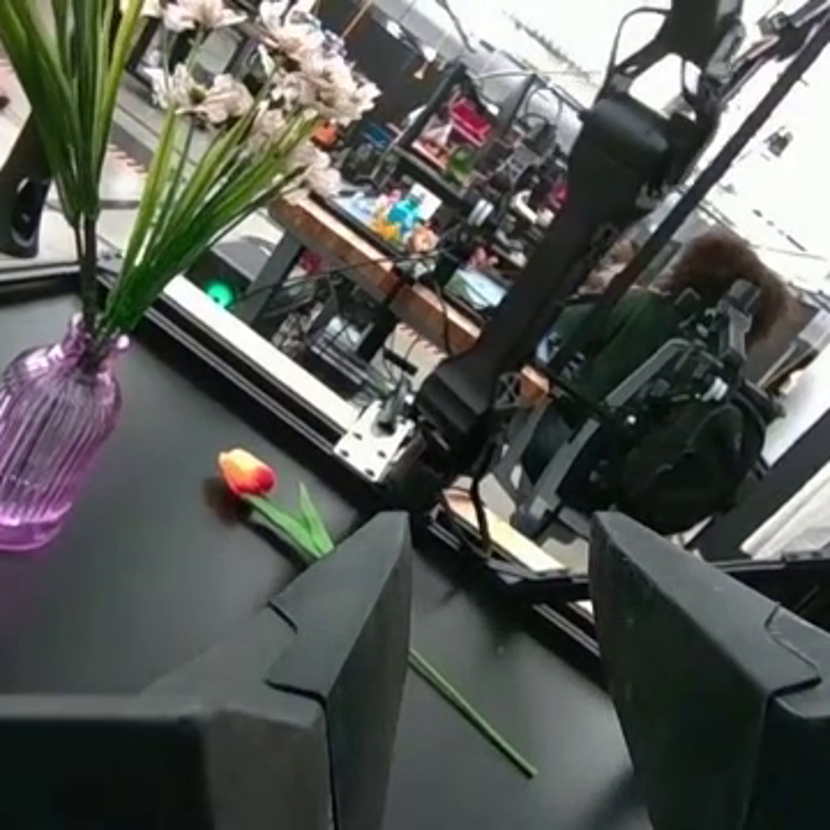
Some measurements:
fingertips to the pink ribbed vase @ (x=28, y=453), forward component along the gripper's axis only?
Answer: 25.1 cm
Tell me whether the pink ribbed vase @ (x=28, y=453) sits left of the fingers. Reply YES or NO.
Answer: YES
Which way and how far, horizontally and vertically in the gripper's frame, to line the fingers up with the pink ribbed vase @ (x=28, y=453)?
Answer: left 22.0 cm / down 8.8 cm
